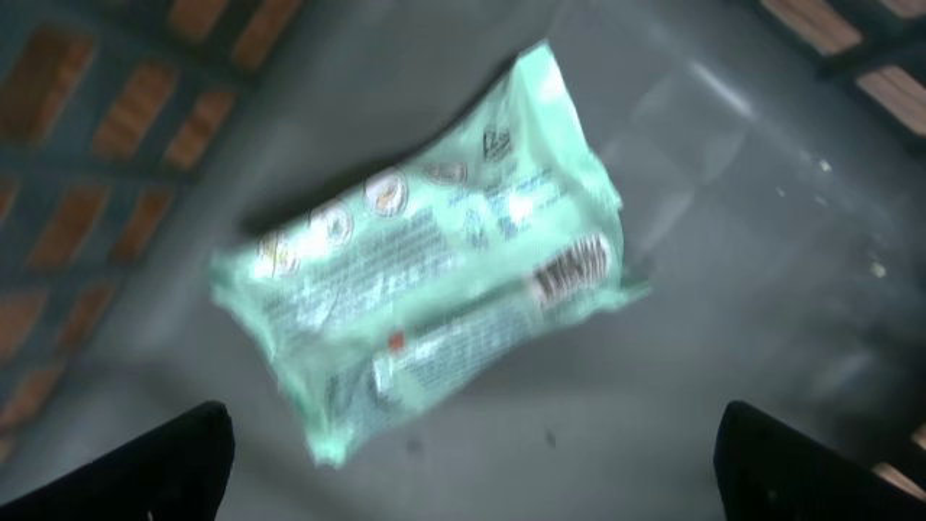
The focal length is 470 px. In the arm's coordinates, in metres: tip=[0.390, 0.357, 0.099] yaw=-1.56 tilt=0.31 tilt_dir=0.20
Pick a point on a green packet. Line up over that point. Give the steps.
Green packet: at (457, 258)
Where the gripper would land: (471, 346)
Offset right in the image ≈ -0.005 m
Offset up in the image ≈ 0.028 m
Image right, in the arm's axes = (cos(yaw), sin(yaw)) = (cos(-1.56), sin(-1.56)) = (0.011, -1.000)
Image up, in the arm's axes = (-sin(yaw), cos(yaw)) = (1.000, 0.011)
Move = offset right · image right + offset up · image up = -0.005 · (0.011, -1.000) + 0.028 · (1.000, 0.011) = (0.028, 0.005) m
New position = tip + move = (0.390, 0.357) + (0.028, 0.005) = (0.418, 0.362) m
Length of the move = √(0.028² + 0.005²) = 0.028 m
Already lined up (within 0.02 m)? 0.028 ≥ 0.02, so no
